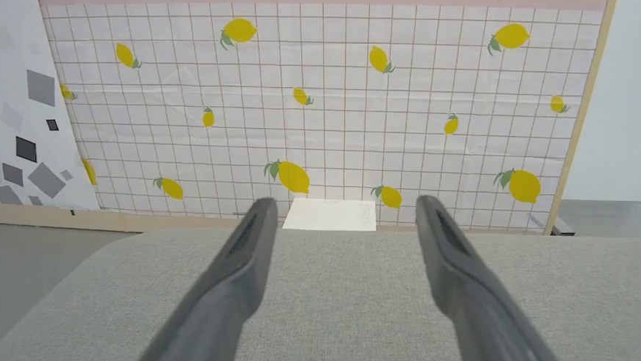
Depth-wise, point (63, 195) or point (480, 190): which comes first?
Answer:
Point (480, 190)
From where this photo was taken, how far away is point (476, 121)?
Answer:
About 82.9 cm
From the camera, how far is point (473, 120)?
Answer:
About 82.9 cm
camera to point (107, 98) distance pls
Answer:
About 90.2 cm
